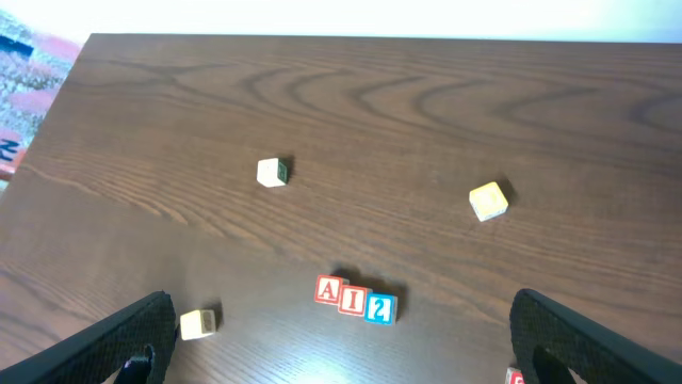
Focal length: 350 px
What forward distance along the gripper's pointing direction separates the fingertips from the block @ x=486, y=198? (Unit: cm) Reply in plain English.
26.4 cm more.

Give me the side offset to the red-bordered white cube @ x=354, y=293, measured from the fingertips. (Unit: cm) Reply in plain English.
Estimate: 1.7 cm right.

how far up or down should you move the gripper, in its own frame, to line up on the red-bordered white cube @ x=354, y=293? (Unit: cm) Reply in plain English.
It's 19.3 cm down in the gripper's frame.

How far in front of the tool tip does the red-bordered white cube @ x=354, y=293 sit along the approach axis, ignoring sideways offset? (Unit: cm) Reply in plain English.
The red-bordered white cube @ x=354, y=293 is 23.1 cm ahead.

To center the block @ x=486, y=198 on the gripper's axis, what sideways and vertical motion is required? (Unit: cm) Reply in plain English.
It's 15.8 cm right and 9.1 cm down.

